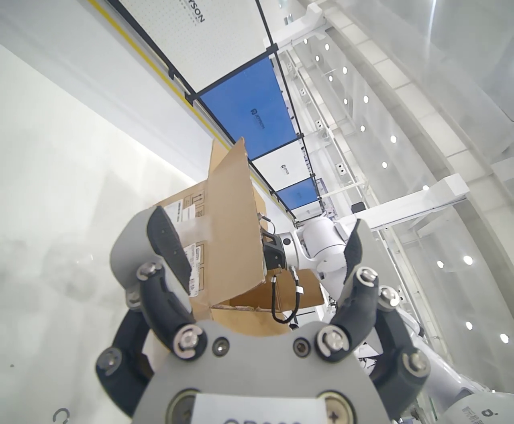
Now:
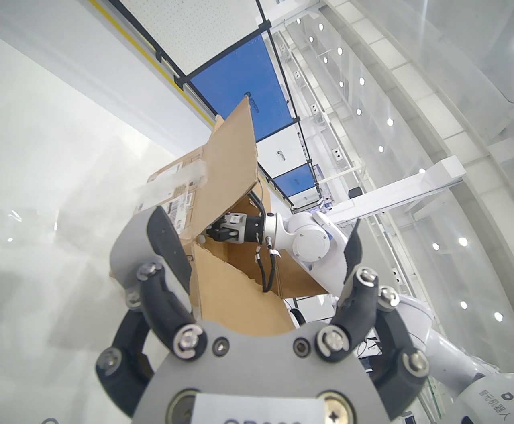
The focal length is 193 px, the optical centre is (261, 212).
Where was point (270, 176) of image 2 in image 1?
[273, 189]
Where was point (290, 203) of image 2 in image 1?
[293, 216]
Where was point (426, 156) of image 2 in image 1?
[429, 173]
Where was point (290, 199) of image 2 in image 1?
[292, 212]
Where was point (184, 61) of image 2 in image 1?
[195, 79]
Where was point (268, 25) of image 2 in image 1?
[275, 49]
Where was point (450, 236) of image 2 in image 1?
[455, 254]
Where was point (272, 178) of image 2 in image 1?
[275, 191]
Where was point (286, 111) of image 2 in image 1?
[290, 127]
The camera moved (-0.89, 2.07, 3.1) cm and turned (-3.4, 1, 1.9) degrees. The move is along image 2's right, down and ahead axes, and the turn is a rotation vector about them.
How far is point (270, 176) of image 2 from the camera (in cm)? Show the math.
Same point in image 1: (273, 189)
Lens distortion: small
With the camera's turn undone = (273, 189) rotated by (3.4, -1, -1.9) degrees = (269, 177)
Shift in x = 269 - 270 = -1 px, too small to triangulate
Depth ≈ 454.2 cm
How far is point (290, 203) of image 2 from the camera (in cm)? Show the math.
Same point in image 1: (293, 216)
Lens distortion: small
With the camera's turn undone = (293, 216) rotated by (3.4, -1, -1.9) degrees = (289, 204)
Shift in x = 289 - 290 = -1 px, too small to triangulate
Depth ≈ 603.4 cm
